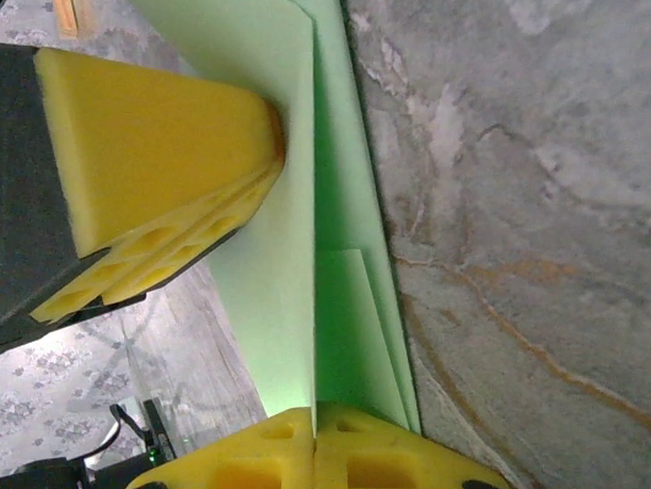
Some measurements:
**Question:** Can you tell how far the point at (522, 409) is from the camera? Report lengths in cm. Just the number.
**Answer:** 5.9

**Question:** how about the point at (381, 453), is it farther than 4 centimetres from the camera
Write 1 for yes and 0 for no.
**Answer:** 1

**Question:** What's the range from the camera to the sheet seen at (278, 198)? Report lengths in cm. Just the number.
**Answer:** 10.3

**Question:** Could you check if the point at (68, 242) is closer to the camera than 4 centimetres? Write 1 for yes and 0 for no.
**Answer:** 0

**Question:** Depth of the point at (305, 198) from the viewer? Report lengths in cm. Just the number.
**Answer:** 9.1

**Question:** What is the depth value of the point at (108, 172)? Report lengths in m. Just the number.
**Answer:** 0.077

